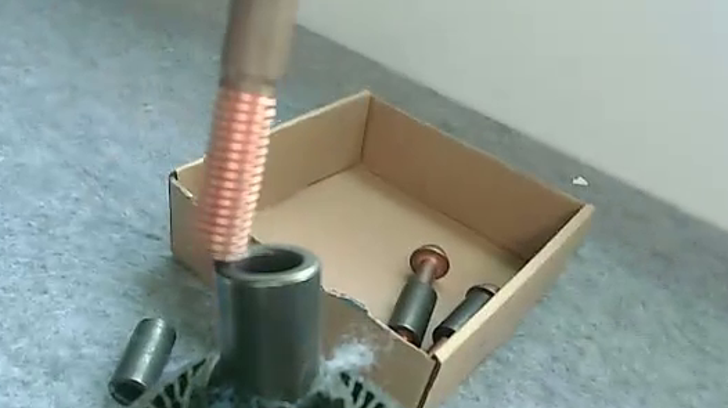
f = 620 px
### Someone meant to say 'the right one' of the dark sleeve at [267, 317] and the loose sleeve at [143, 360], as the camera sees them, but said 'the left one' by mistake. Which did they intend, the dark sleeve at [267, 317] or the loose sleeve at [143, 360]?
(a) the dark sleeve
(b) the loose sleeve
a

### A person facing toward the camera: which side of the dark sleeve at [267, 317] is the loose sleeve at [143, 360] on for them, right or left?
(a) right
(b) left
a

